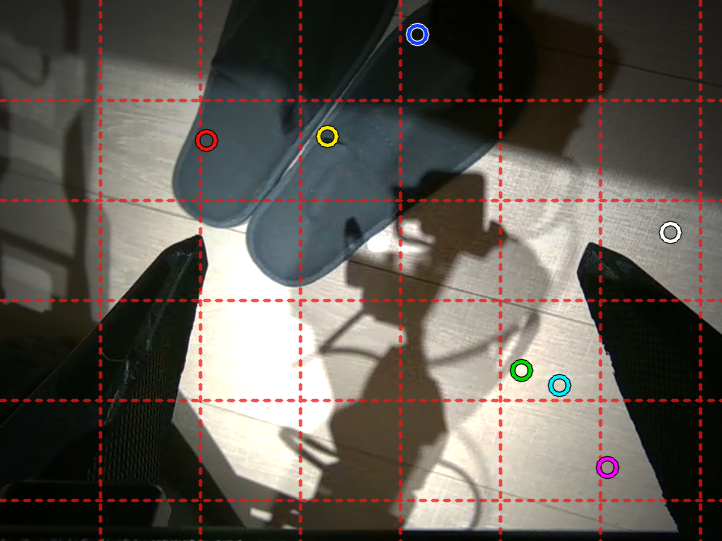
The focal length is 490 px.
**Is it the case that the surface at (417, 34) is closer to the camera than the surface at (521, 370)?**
Yep

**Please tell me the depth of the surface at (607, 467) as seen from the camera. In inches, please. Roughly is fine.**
18in

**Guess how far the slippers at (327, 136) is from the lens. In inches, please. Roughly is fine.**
15in

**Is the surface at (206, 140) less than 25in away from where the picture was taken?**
Yep

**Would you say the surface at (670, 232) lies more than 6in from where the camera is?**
Yep

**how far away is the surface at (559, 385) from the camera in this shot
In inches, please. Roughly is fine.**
17in

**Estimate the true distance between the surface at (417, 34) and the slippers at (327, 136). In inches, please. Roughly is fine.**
4in

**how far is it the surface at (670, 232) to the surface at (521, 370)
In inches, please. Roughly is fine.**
6in

